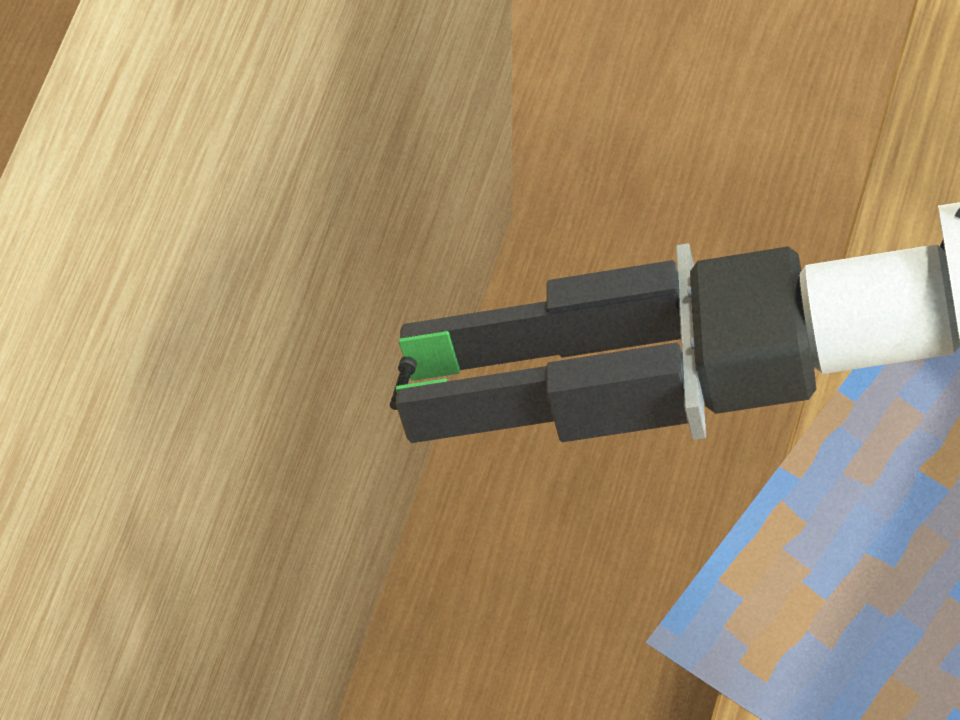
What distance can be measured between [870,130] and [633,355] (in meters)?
1.253

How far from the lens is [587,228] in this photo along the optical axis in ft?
7.773

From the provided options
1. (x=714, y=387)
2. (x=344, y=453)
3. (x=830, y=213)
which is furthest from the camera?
(x=830, y=213)

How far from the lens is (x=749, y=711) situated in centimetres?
149.4

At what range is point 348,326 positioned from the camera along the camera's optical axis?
182.1cm

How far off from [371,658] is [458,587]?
8.9 centimetres

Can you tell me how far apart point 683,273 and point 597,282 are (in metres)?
0.038

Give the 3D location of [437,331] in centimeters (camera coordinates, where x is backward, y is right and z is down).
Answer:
(-124.7, -1.9, -1.2)

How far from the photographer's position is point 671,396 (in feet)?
3.925

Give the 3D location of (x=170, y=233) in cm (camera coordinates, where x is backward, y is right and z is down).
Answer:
(-134.9, -14.6, -6.0)

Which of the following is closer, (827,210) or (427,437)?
(427,437)

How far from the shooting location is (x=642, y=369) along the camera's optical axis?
1194 mm

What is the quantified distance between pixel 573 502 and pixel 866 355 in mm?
1063

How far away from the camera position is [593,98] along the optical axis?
242.9cm

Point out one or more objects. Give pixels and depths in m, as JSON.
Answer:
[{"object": "bolt", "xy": [406, 371], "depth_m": 1.247}]

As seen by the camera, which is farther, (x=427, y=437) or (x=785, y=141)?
(x=785, y=141)

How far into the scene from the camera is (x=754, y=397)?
3.933 feet

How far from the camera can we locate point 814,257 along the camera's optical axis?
2.354m
